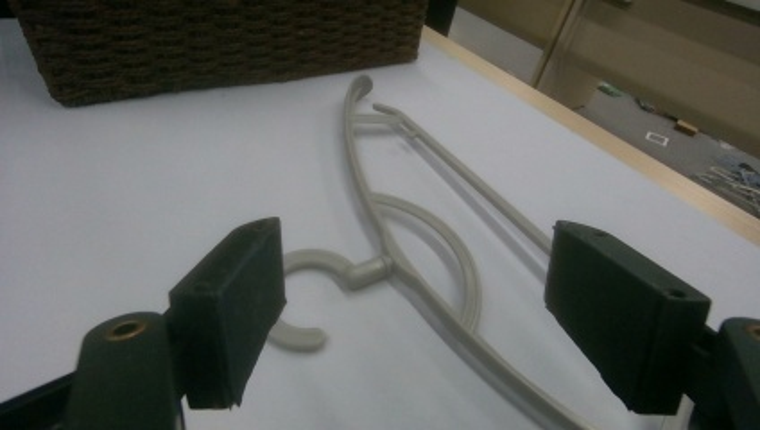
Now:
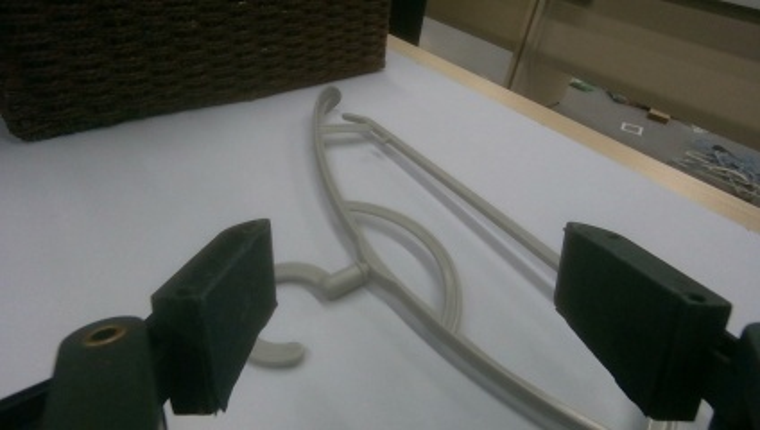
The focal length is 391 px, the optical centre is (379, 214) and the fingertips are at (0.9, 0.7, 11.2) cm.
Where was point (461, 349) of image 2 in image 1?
[476, 349]
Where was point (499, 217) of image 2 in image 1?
[520, 220]
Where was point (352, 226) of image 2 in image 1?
[377, 219]
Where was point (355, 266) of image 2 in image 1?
[379, 258]
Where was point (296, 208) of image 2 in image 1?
[323, 196]
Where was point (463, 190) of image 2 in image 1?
[486, 190]
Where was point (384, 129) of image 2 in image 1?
[413, 123]
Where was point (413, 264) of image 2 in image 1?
[434, 261]
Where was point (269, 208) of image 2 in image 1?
[297, 194]
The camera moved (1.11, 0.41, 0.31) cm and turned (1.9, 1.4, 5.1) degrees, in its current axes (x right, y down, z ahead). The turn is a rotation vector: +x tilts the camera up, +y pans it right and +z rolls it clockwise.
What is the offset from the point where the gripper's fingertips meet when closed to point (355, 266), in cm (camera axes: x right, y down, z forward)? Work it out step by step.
In image 1: (379, 258)
Lens distortion: small
Corrected for the turn = (379, 258) rotated by (-1.9, -1.4, -5.1) degrees = (374, 271)
Disparity in x = 374 - 355 = 19 px
Pixels from centre = 374 - 379 = -5 px
Depth = (focal length * move right - pixels from centre * move ahead) / disparity = (391 * 1.11 - (-5) * 0.31) / 19 = (434.01 - (-1.55)) / 19 = 435.56 / 19 = 22.9 cm
Right of the camera = (x - centre x) * depth / focal length = (355 - 379) * 22.9 / 391 = -1.4 cm
Down from the camera = (y - centre y) * depth / focal length = (266 - 214) * 22.9 / 391 = 3.0 cm
From the fingertips = (right, down, depth) - fingertips = (-1.4, 3.0, 22.9) - (0.9, 0.7, 11.2) = (-2.3, 2.3, 11.7) cm
Is that point where the fingertips would close? no
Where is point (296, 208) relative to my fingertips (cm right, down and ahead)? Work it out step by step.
In image 1: (323, 196)
Lens distortion: small
Corrected for the turn = (323, 196) rotated by (-1.9, -1.4, -5.1) degrees = (312, 214)
Disparity in x = 312 - 296 = 16 px
Pixels from centre = 312 - 379 = -67 px
Depth = (focal length * move right - pixels from centre * move ahead) / disparity = (391 * 1.11 - (-67) * 0.31) / 16 = (434.01 - (-20.77)) / 16 = 454.78 / 16 = 28.4 cm
Right of the camera = (x - centre x) * depth / focal length = (296 - 379) * 28.4 / 391 = -6.0 cm
Down from the camera = (y - centre y) * depth / focal length = (208 - 214) * 28.4 / 391 = -0.4 cm
From the fingertips = (right, down, depth) - fingertips = (-6.0, -0.4, 28.4) - (0.9, 0.7, 11.2) = (-6.9, -1.1, 17.2) cm
Is that point where the fingertips would close? no
